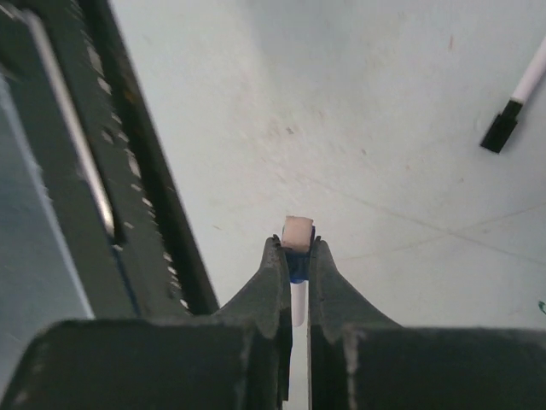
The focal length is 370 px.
the point at 90,207 vs the point at 208,166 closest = point at 208,166
the point at 206,231 to the point at 116,132 dist (inches) = 4.9
the point at 116,132 depth estimate (inches) = 13.7
closer to camera (the point at 206,231 vs the point at 520,22) = point at 520,22
the point at 38,289 distance to camera (inches) = 16.9
3D distance between the point at 208,166 and the point at 15,270 (inches) = 11.2
line length the point at 38,289 to the point at 90,207 (inches) = 5.2
the point at 15,270 distance from viewpoint (inches) = 17.3
